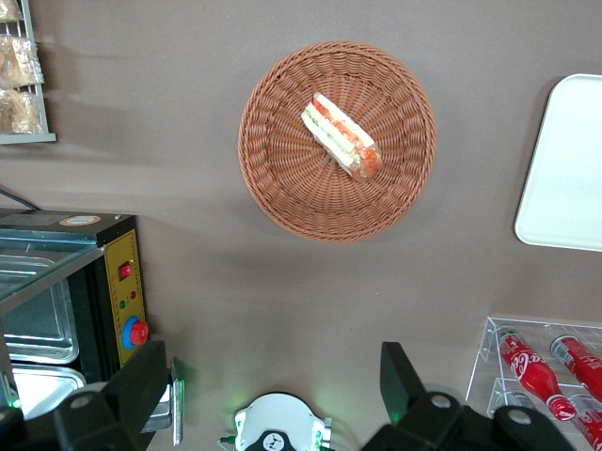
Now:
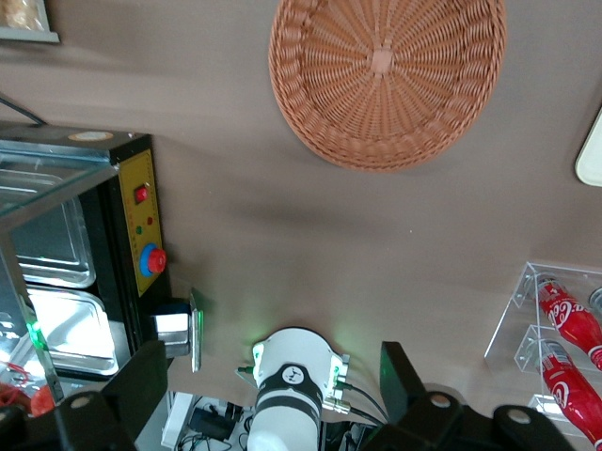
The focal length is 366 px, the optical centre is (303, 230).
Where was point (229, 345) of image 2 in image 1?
[212, 414]
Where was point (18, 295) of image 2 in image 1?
[2, 375]
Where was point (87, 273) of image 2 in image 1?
[71, 349]
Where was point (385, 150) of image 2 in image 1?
[346, 223]
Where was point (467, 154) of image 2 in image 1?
[419, 222]
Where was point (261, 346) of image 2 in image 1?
[243, 414]
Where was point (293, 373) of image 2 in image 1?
[274, 440]
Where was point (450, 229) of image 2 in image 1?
[413, 290]
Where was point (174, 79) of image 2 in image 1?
[157, 167]
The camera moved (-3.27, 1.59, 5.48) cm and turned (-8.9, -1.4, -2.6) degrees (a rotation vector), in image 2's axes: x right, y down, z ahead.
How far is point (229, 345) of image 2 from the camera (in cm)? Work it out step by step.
Match in image 1: (212, 414)
Lens distortion: small
Corrected for the turn = (212, 414) rotated by (8.9, 1.4, 2.6) degrees = (220, 343)
Disparity in x = 220 − 229 = -9 px, too small to triangulate
Depth ≈ 77.8 cm
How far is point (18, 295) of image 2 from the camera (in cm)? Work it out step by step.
Match in image 1: (2, 375)
Lens distortion: small
Corrected for the turn = (2, 375) rotated by (8.9, 1.4, 2.6) degrees = (25, 298)
Disparity in x = 25 − 18 = 7 px, too small to triangulate
Depth ≈ 36.1 cm
